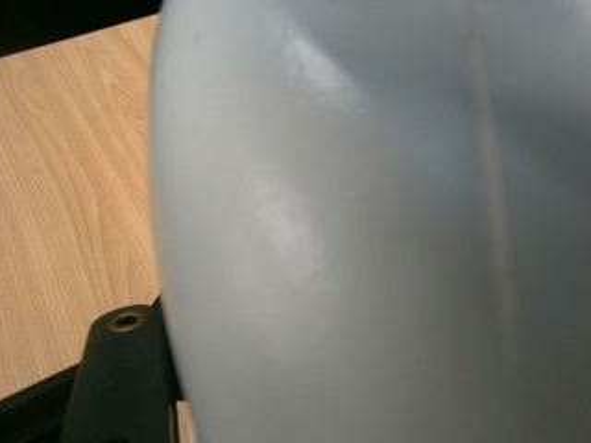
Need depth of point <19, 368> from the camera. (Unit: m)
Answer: 0.232 m
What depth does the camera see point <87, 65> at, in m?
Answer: 0.407 m
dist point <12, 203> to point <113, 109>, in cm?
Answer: 11.7 cm
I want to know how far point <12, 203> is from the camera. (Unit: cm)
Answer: 30.2 cm
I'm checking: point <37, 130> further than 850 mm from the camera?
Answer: Nope
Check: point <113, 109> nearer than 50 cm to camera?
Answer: Yep
